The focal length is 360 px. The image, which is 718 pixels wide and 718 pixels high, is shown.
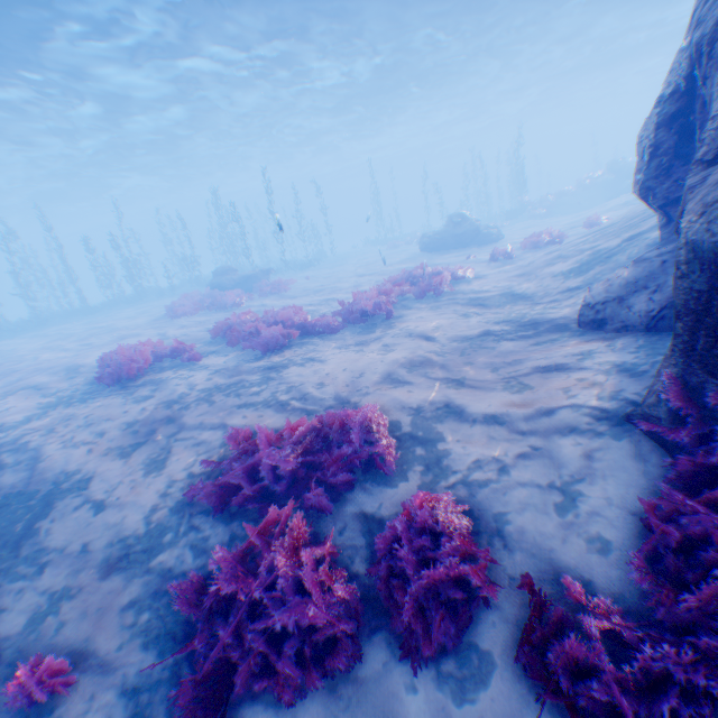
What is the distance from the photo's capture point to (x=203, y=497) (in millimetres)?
4320

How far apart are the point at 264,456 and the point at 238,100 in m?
31.0

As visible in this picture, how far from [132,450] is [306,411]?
2862mm

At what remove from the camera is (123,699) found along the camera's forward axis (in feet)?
10.0

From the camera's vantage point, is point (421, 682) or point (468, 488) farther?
point (468, 488)

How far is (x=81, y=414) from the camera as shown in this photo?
7.50 meters

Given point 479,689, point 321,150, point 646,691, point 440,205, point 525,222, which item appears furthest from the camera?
point 321,150

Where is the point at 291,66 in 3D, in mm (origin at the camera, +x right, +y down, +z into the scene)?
(-4357, -18762, 23047)

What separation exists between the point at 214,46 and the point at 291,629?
2579 cm

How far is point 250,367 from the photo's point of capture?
824 cm

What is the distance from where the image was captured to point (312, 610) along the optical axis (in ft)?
9.82

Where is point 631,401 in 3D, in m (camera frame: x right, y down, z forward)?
(2.94, 0.45, 3.87)

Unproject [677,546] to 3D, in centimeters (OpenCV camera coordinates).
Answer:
(227, 134, 256)

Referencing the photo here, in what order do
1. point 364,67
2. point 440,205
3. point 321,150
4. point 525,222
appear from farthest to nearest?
point 321,150
point 440,205
point 525,222
point 364,67

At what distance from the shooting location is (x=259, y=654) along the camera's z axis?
295 centimetres

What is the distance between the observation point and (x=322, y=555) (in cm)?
359

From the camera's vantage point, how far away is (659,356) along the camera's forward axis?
4.32 metres

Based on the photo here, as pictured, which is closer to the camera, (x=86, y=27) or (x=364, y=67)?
(x=86, y=27)

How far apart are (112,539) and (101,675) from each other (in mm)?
1468

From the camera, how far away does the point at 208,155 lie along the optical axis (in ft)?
129

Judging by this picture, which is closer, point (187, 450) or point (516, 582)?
point (516, 582)

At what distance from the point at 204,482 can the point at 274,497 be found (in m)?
0.99

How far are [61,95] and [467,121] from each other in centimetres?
4576
